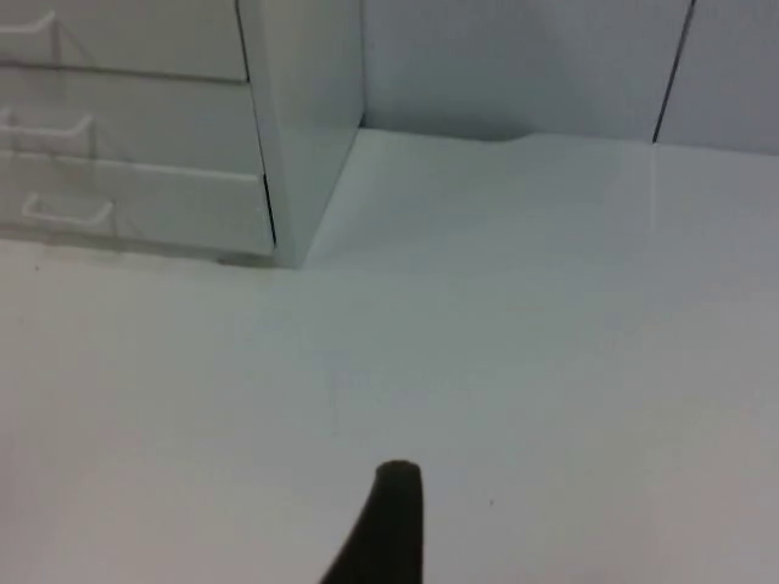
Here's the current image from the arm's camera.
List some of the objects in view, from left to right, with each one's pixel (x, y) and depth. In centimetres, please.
- white drawer cabinet: [108, 117]; 52.4 cm
- white drawer cabinet: [194, 38]; 46.9 cm

